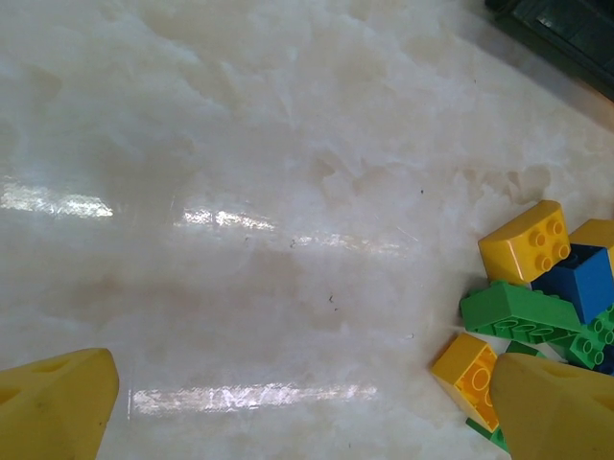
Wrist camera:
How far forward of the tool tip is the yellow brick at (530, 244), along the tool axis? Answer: Approx. 12.6cm
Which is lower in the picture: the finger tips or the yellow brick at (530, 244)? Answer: The finger tips
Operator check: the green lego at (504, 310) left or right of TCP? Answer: Right
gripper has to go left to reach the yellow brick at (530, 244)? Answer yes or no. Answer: No
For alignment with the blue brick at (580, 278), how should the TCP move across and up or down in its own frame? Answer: 16.6cm right, then 5.1cm down
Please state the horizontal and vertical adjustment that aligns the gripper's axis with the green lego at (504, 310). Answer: 10.9cm right, then 5.5cm down
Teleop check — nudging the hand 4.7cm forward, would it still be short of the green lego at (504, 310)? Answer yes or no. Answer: Yes
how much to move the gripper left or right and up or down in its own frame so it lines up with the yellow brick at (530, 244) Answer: 13.3cm right, then 3.1cm down
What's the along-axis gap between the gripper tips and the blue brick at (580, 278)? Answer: Approx. 12.1cm
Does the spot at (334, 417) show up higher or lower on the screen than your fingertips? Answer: Lower
